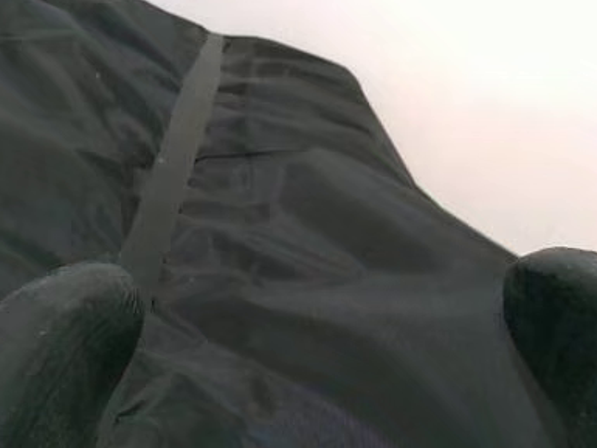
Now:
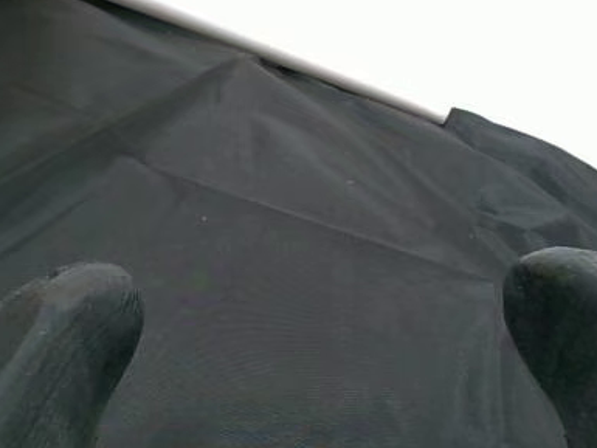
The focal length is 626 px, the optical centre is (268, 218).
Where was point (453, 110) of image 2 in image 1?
out of view
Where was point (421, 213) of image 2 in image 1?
out of view
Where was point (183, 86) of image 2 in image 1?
out of view
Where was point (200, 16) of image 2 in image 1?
out of view
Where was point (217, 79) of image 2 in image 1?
out of view
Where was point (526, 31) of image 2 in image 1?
out of view
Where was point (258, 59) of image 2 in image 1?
out of view
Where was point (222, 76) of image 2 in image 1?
out of view
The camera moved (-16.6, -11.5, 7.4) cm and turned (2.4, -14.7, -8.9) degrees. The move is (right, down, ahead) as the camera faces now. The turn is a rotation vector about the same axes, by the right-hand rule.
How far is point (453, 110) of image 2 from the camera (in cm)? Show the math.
Match in image 1: out of view, so can't triangulate
Depth ≈ 47.9 cm
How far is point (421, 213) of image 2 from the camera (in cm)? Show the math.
Match in image 1: out of view, so can't triangulate
Depth ≈ 32.4 cm
